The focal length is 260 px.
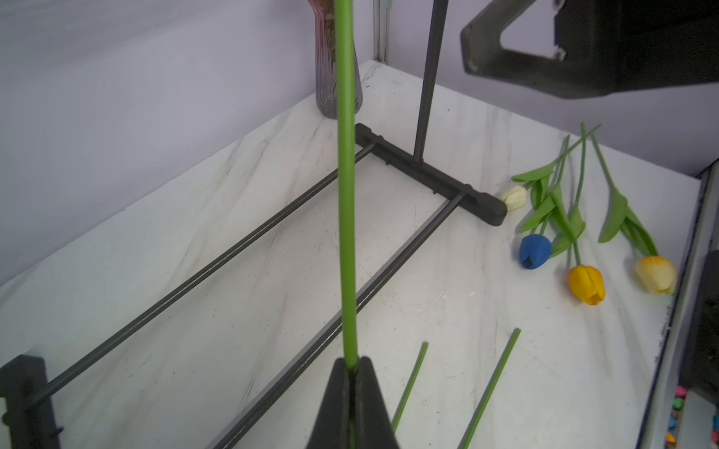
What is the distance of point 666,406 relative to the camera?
0.897ft

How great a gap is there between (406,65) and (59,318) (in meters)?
0.876

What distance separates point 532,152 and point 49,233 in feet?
2.753

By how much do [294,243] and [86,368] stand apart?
28.2 cm

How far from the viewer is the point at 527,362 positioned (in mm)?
300

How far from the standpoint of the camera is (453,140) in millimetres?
524

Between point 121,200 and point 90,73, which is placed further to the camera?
point 121,200

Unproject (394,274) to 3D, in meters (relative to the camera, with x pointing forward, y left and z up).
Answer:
(0.368, -0.048, -0.064)

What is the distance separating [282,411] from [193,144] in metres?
0.482

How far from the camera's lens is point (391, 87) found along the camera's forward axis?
0.650 metres

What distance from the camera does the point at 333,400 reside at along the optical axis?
73 millimetres

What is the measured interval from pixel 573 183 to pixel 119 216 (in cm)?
77.5

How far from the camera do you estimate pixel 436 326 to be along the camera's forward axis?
32.7 centimetres

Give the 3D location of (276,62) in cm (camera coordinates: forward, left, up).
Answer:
(56.9, 18.1, 32.8)

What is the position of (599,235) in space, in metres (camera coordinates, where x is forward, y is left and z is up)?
(0.388, -0.346, -0.015)

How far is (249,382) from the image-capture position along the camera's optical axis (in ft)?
0.984

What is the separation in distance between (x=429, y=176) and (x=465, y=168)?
86mm

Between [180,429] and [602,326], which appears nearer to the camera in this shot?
[180,429]

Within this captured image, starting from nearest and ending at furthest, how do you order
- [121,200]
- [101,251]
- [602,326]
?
[602,326] → [101,251] → [121,200]

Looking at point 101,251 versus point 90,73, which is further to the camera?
point 101,251

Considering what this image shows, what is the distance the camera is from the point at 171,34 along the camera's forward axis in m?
0.416

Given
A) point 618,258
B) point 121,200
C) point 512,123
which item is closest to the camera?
point 618,258

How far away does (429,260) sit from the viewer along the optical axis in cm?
37.8
